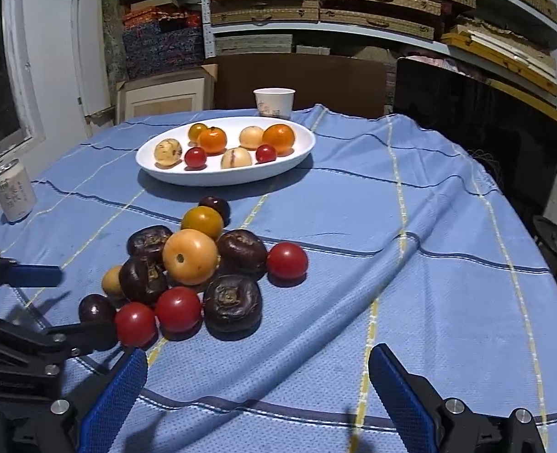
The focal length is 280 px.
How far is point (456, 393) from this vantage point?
13.3 centimetres

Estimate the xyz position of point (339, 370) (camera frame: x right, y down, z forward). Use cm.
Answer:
(3.9, 8.7, 15.5)

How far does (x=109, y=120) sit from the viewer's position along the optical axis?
1448 millimetres

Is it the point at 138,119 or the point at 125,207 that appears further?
the point at 138,119

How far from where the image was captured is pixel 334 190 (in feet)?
1.111

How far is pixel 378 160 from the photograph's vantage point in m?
0.425

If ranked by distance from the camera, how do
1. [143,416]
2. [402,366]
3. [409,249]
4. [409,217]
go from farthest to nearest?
[409,217], [409,249], [143,416], [402,366]

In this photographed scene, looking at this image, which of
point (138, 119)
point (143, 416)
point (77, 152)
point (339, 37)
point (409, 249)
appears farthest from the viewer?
point (339, 37)

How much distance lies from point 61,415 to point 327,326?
15.0 cm

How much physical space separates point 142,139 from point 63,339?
0.536 metres

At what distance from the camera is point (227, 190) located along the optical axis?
0.333 metres

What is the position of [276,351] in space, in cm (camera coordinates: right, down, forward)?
(0.0, 7.2, 15.2)

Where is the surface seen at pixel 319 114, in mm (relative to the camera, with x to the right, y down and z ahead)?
(94, -255, 601)

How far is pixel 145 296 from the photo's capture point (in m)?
0.175

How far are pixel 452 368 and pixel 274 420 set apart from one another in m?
0.126

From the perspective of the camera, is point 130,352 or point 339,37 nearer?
point 130,352

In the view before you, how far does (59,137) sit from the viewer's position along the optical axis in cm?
112.8

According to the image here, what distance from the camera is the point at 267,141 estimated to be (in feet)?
1.296

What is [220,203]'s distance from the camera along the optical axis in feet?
0.872

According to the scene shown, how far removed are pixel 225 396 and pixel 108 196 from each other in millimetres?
324

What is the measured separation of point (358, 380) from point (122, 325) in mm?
154

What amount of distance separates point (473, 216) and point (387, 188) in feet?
0.395

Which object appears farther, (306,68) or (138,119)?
(306,68)
